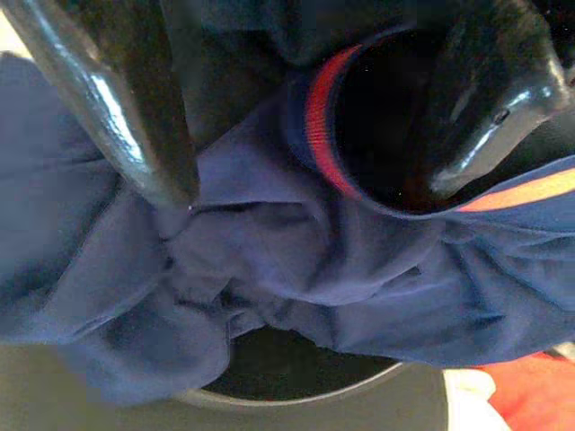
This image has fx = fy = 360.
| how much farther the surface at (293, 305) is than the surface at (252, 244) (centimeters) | 7.7 |
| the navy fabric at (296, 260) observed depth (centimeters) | 15.7 |
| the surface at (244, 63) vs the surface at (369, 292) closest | surface at (244, 63) |
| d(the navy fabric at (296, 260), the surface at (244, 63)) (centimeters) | 8.3 |
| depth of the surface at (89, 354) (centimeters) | 15.3 |
